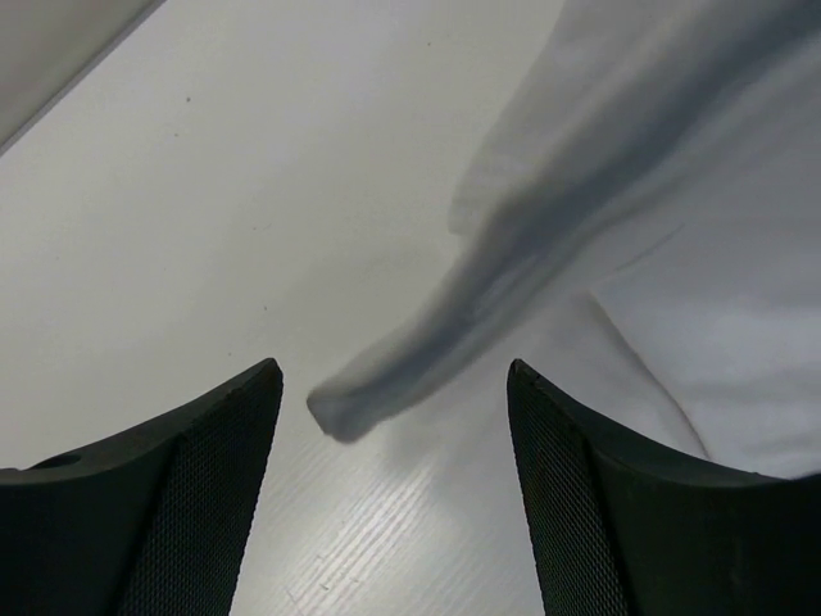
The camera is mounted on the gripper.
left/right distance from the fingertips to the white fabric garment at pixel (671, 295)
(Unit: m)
Right: 0.164 meters.
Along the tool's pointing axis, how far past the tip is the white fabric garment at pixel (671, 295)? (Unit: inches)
4.8 inches.
